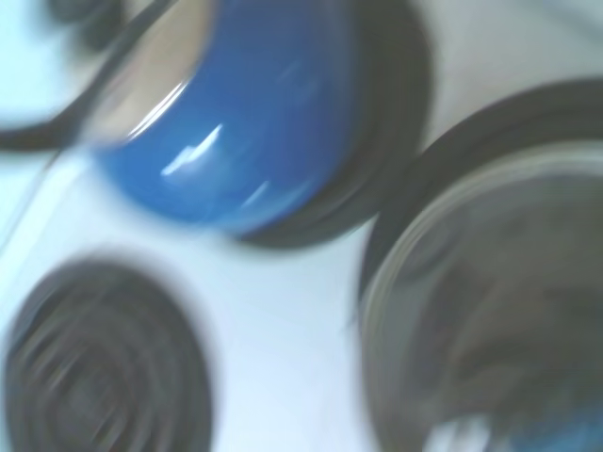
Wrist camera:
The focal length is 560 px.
nearer the camera, the point at [276, 365] or the point at [15, 301] = the point at [276, 365]
more remote of the point at [432, 177] and the point at [45, 345] = the point at [45, 345]
the point at [213, 400] distance from viewpoint = 0.39 meters
straight-line distance the point at [213, 400] to the point at [432, 177] = 0.21 meters
the point at [62, 317] z-depth = 0.43 meters
the point at [276, 365] to the point at [45, 345] straight line = 0.19 meters
